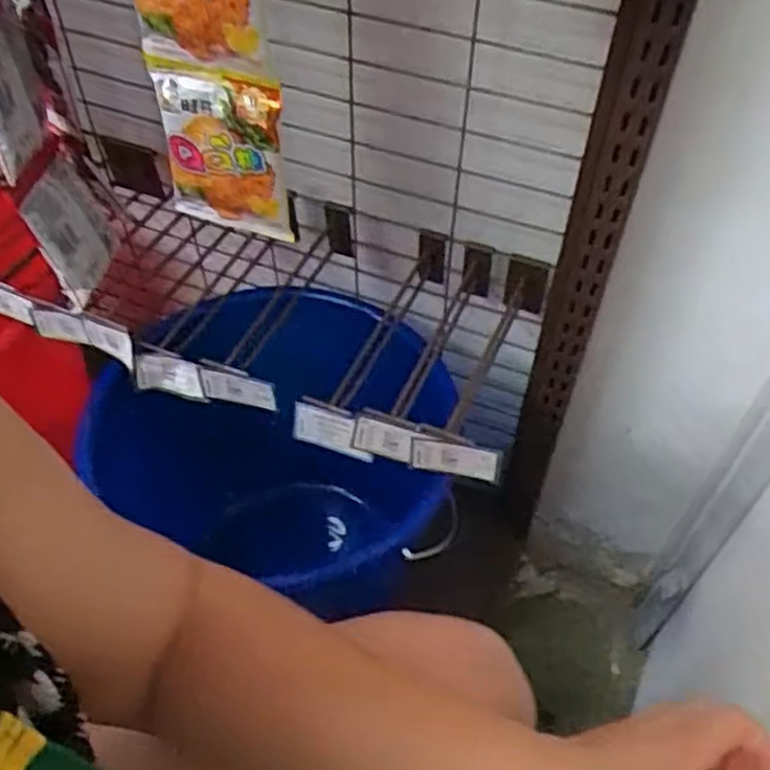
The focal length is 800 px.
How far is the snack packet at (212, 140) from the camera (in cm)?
52.0
